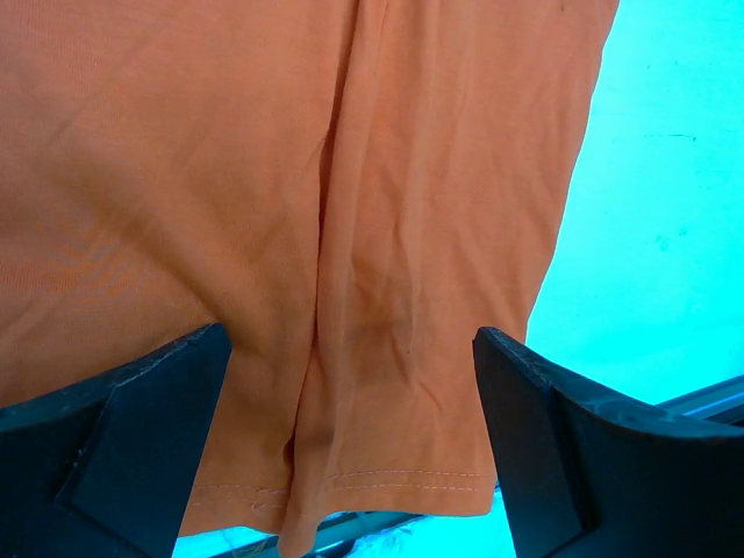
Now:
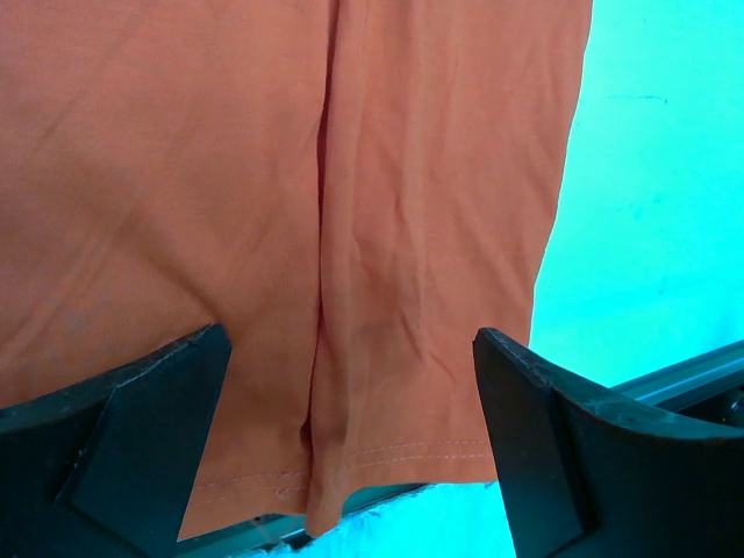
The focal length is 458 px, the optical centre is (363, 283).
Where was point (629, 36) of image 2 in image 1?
[660, 77]
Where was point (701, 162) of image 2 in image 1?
[728, 197]
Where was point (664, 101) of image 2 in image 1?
[692, 139]
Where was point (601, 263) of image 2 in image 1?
[625, 294]
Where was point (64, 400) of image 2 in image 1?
on the gripper
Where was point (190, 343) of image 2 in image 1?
on the gripper
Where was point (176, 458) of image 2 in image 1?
on the gripper
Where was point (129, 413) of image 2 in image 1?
on the gripper
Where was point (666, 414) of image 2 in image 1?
on the gripper
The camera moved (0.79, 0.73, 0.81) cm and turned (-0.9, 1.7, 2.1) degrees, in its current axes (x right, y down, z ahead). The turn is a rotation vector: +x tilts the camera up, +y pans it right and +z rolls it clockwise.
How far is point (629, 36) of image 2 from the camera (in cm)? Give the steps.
In image 1: (660, 77)
Lens distortion: small
Without the rotation = (660, 77) rotated by (0.9, -1.7, -2.1) degrees = (635, 62)
Shift in y = 62 - 36 = 26 px
Pixels from centre = 62 - 283 = -221 px
Depth = (focal length * move down - pixels from centre * move ahead) / shift = (458 * 0.73 - (-221) * 0.81) / 26 = (334.34 - (-179.01)) / 26 = 513.35 / 26 = 19.7 cm
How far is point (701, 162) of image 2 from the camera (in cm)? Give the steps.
In image 1: (728, 197)
Lens distortion: small
Without the rotation = (728, 197) rotated by (0.9, -1.7, -2.1) degrees = (704, 179)
Shift in y = 179 - 162 = 17 px
Pixels from centre = 179 - 283 = -104 px
Depth = (focal length * move down - pixels from centre * move ahead) / shift = (458 * 0.73 - (-104) * 0.81) / 17 = (334.34 - (-84.24)) / 17 = 418.58 / 17 = 24.6 cm
